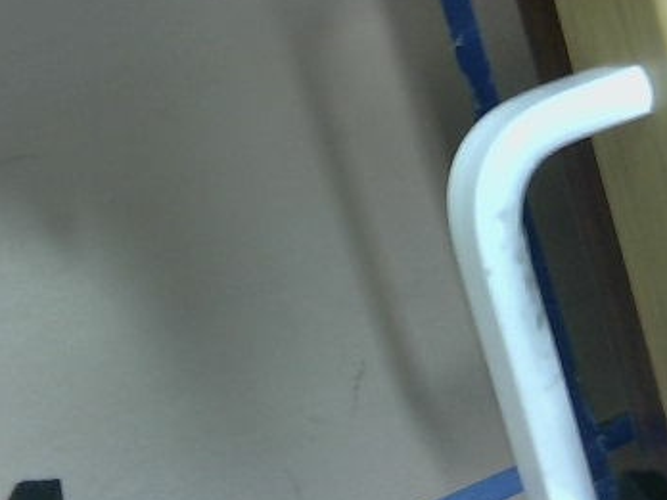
How far away does the spot at (413, 115) sit from the point where this was shot? In mm, please. 284
The spot at (453, 386) and the spot at (413, 115): distance? In mm, please. 91
What is the true 3D distance from the spot at (135, 169) to the spot at (483, 318)? In mm, please. 128
distance from camera to the spot at (483, 318)? In mm, please. 180
Is the spot at (135, 169) or is the spot at (541, 437) the farther one from the camera? spot at (135, 169)
Which is nearer in depth, the spot at (200, 219) or the spot at (593, 77)? spot at (593, 77)
